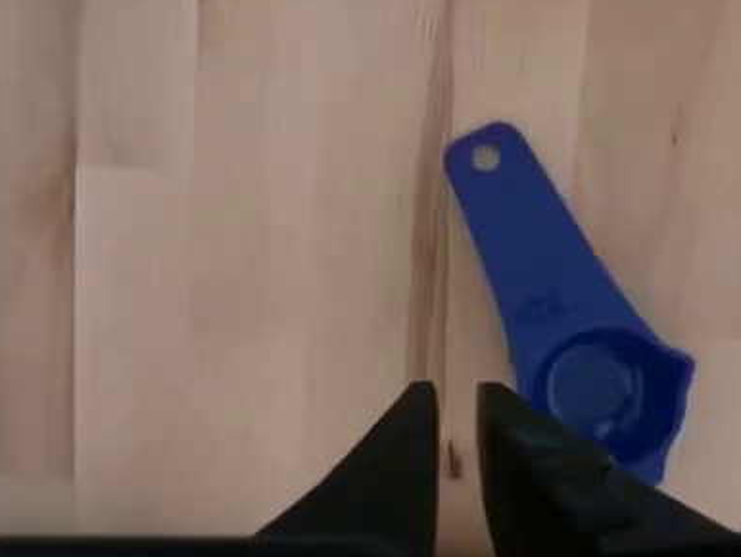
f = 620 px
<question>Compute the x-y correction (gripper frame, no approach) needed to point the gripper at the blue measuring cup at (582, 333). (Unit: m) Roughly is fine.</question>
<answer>Move the gripper 0.05m right and 0.03m down.</answer>
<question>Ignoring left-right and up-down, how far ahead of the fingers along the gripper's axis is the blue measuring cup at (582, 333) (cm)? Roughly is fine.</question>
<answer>Around 9cm forward.</answer>
